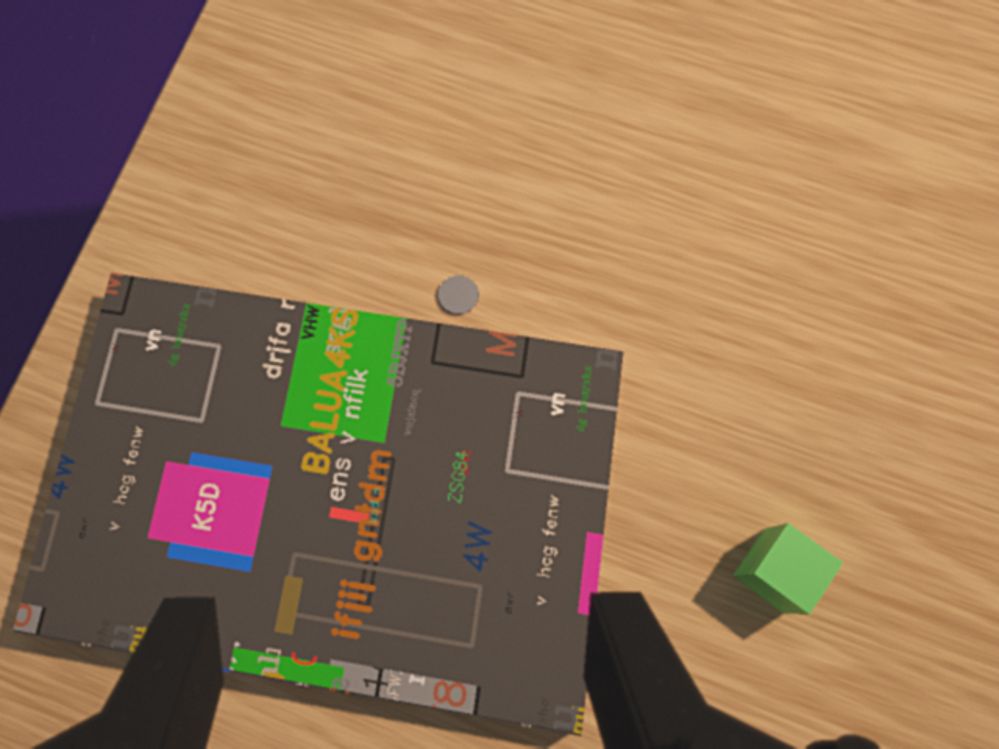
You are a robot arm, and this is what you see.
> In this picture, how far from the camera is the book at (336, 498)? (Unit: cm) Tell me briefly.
Somewhere near 35.5 cm.
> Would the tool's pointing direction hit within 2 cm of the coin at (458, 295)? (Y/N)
N.
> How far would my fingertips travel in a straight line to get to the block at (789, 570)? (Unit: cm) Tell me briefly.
Approximately 26.3 cm.
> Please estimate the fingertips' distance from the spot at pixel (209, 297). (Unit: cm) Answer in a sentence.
The fingertips are 27.9 cm from the spot at pixel (209, 297).
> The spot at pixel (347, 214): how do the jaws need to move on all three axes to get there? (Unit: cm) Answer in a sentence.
Head 2.4 cm left, 0.1 cm up and 30.5 cm forward.
